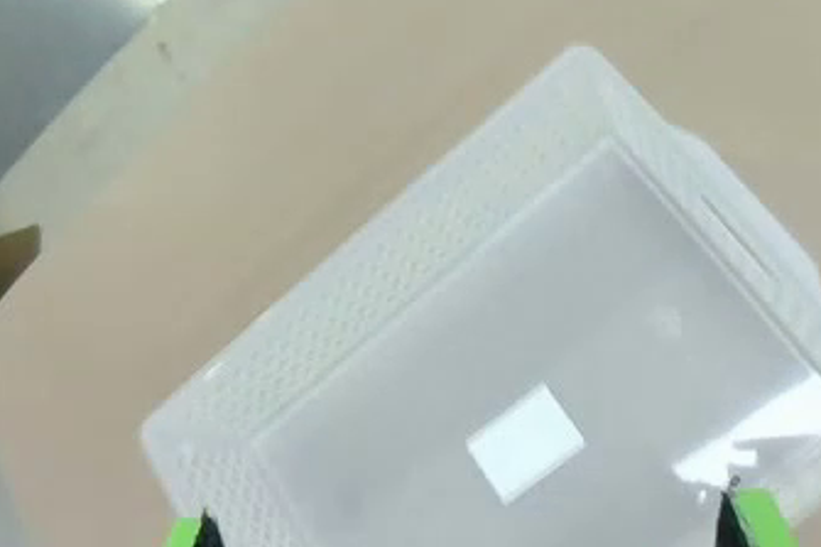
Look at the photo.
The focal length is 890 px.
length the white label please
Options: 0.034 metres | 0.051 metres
0.051 metres
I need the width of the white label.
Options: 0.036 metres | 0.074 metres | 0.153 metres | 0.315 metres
0.036 metres
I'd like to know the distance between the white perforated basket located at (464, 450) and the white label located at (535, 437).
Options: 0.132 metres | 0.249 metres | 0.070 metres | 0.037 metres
0.037 metres
